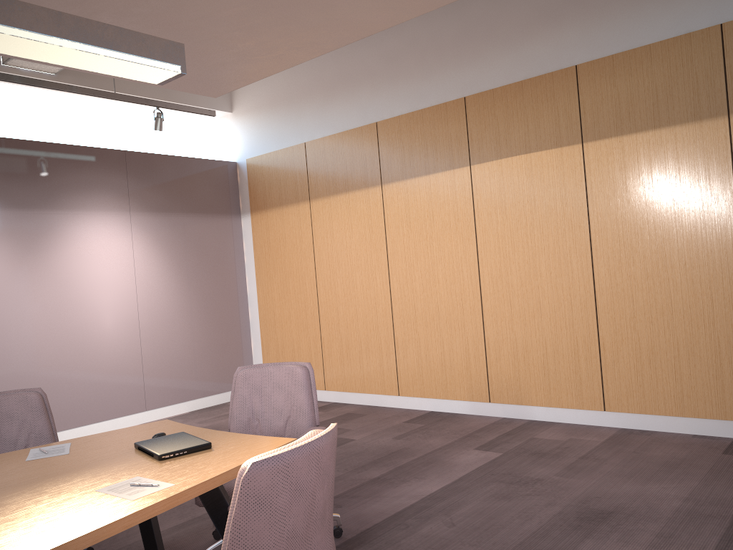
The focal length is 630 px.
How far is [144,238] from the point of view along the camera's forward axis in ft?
23.6

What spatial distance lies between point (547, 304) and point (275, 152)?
12.8ft

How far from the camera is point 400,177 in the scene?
21.5ft

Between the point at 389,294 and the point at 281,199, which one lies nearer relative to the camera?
the point at 389,294

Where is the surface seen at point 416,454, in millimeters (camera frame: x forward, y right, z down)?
(4967, 389, 1403)

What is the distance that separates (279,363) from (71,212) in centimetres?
396

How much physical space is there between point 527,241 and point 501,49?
176cm

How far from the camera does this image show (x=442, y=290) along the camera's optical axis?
629cm

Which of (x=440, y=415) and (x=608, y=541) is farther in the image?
(x=440, y=415)

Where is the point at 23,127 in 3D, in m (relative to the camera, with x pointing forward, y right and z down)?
(6.58, -3.55, -1.53)

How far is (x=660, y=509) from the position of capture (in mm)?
3512

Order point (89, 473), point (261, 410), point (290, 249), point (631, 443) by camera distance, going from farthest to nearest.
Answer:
point (290, 249) > point (631, 443) > point (261, 410) > point (89, 473)

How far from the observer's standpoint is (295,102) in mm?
7498

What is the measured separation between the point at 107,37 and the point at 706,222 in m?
4.23

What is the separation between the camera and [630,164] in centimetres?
508

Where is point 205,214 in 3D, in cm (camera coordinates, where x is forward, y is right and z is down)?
(783, -199, -75)

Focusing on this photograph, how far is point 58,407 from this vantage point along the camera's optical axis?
6341 mm

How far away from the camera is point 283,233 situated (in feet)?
25.4

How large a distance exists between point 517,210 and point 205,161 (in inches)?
160

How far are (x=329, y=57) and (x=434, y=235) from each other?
2.45 m

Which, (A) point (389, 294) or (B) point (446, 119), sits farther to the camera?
(A) point (389, 294)

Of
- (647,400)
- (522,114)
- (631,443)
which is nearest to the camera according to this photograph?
(631,443)

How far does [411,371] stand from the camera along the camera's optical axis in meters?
6.60
